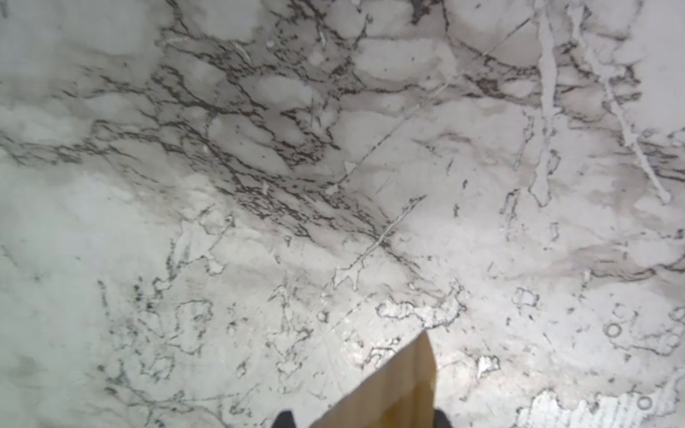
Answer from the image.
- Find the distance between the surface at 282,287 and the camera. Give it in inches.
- Depth: 6.2 inches.
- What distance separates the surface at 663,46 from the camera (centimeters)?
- Depth: 12.2 centimeters.
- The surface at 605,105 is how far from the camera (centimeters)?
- Looks like 12.8 centimeters.
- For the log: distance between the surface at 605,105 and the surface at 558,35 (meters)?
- About 0.026 meters, straight-line.
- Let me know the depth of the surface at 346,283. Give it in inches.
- Close to 6.1 inches.
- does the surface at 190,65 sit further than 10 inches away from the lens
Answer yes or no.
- No
